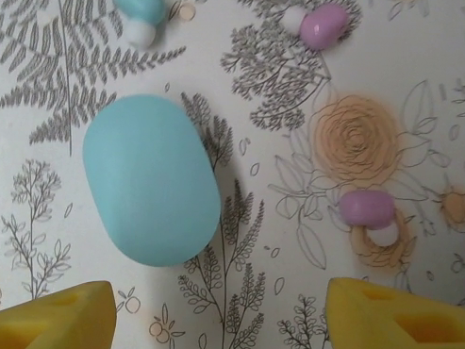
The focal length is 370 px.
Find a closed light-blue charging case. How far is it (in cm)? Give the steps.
Pixel: (150, 178)
Opposite edges: (121, 98), (182, 262)
Size in pixels = √((182 − 121)² + (262 − 98)²) = 175 px
True size ≈ 5.9 cm
Depth = focal length × true size ÷ size in pixels = 370 × 5.9 ÷ 175 = 12.5 cm
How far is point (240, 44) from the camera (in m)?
0.157
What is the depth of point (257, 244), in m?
0.148
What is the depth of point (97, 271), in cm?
14.0
